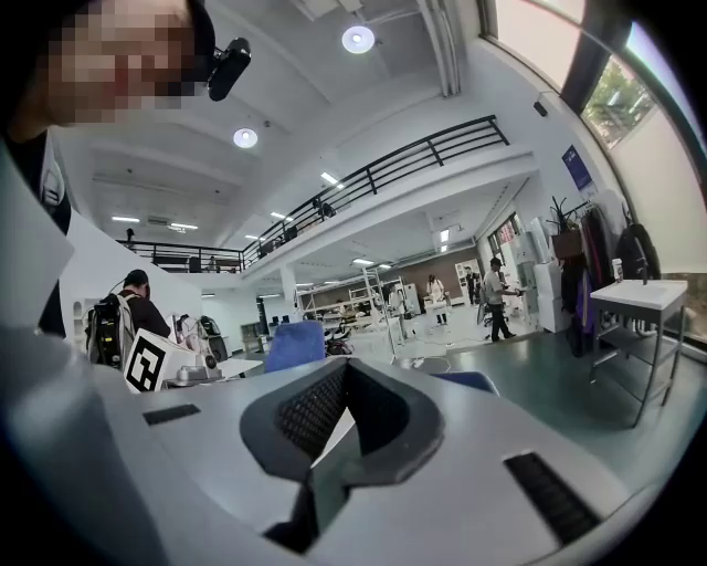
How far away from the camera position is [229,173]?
4139 millimetres

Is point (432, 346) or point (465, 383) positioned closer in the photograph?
point (465, 383)

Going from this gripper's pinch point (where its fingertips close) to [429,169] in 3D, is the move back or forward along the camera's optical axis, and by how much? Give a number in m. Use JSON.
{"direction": "forward", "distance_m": 2.431}

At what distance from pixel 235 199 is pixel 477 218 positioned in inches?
331.19

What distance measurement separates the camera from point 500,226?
4253 mm

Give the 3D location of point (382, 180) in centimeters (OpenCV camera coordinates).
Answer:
(64.6, -191.7, 298.8)

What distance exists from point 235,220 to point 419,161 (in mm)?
6826

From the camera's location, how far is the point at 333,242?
130.79 inches

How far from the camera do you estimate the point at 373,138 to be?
321.1cm

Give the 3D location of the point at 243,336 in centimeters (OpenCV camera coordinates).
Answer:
(-420.7, 233.1, 572.7)

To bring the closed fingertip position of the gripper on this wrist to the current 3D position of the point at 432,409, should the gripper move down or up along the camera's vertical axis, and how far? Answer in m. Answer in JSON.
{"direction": "down", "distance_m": 0.029}

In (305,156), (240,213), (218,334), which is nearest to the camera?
(218,334)

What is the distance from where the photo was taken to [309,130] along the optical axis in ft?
11.090

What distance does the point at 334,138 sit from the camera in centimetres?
339.1

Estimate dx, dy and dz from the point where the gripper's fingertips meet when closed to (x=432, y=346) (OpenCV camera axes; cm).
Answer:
(194.0, 156.5, 340.3)

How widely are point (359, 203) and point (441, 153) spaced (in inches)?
71.33

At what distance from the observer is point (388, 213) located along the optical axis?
2723 millimetres

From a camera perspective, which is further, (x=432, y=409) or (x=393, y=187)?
(x=393, y=187)

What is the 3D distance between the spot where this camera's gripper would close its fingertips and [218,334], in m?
3.106

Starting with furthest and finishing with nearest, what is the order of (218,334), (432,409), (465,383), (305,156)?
(305,156)
(218,334)
(465,383)
(432,409)

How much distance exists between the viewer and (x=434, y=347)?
3.409 m

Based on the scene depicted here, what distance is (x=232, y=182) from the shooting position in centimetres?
458.0

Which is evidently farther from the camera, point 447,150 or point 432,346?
point 432,346

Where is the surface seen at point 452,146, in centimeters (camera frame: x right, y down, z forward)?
(184.0, -236.2, 224.8)

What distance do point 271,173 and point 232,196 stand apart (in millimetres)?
2229

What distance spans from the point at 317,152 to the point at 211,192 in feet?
14.119

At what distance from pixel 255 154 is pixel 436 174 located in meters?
4.939
